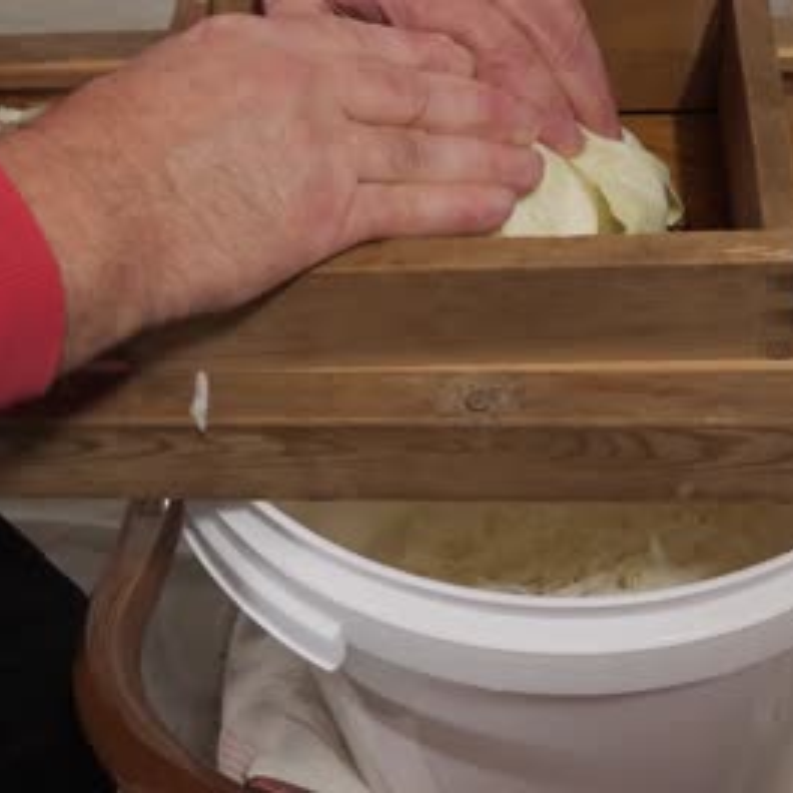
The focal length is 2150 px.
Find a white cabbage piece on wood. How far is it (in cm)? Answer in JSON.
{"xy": [599, 193], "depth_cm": 81.3}
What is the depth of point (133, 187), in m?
0.71
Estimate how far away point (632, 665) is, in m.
0.82
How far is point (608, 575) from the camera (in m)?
0.95
